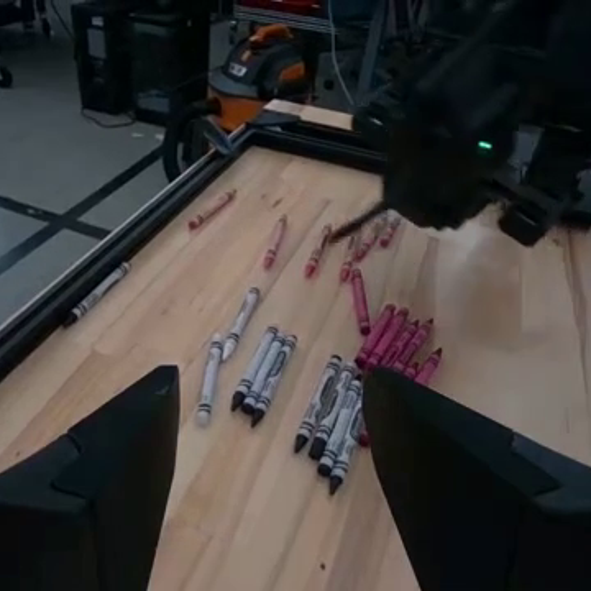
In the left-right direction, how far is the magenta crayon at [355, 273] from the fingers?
Right by 100 millimeters.
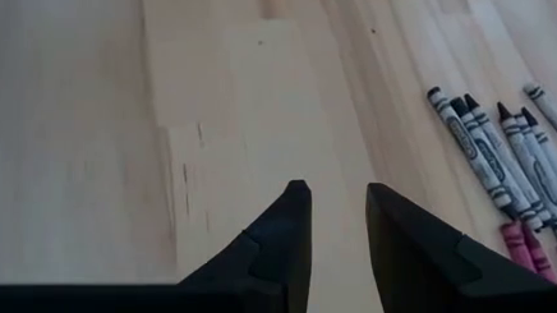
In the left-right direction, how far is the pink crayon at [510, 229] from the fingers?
Right by 106 millimeters.
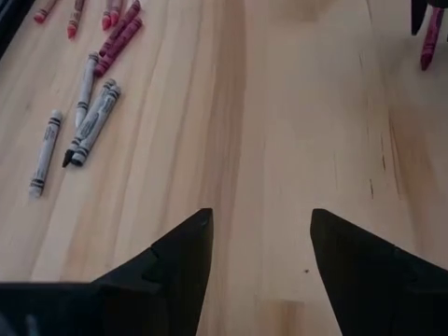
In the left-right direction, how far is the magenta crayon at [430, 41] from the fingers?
Right by 143 millimeters.
